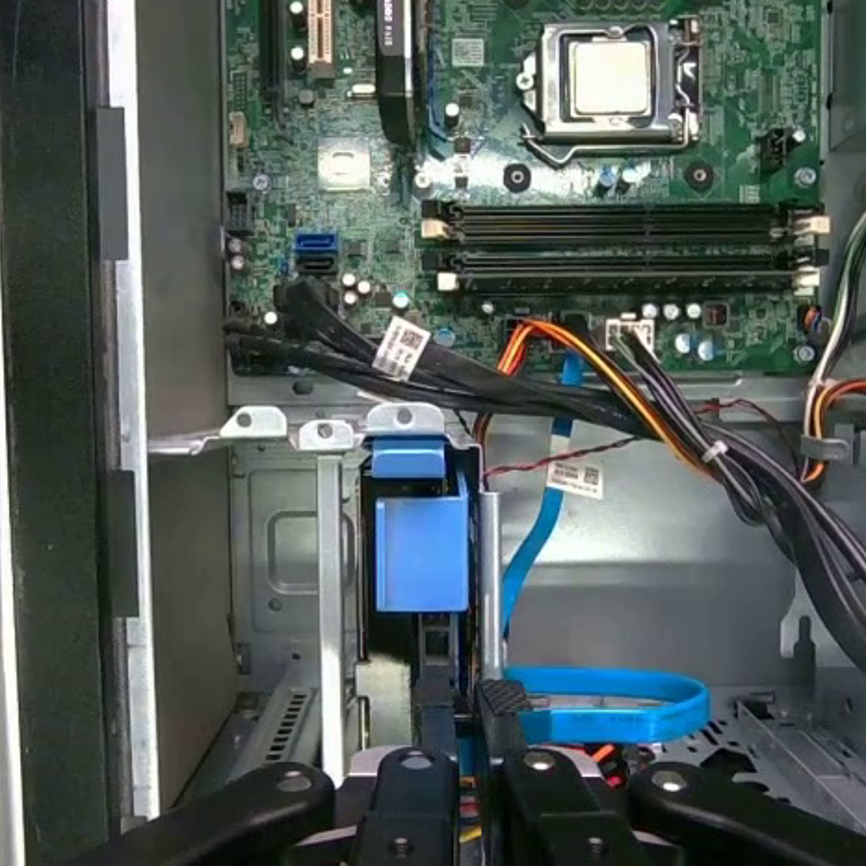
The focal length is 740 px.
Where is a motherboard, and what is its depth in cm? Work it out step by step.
Location: (478, 151)
Edges: (225, 173), (820, 173)
Size in the image = 820 - 225 = 595 px
True size ≈ 24.5 cm
Depth = focal length * true size / size in the image = 740 * 24.5 / 595 = 30.5 cm
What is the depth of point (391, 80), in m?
0.24
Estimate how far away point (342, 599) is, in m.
0.17
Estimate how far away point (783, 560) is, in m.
0.33
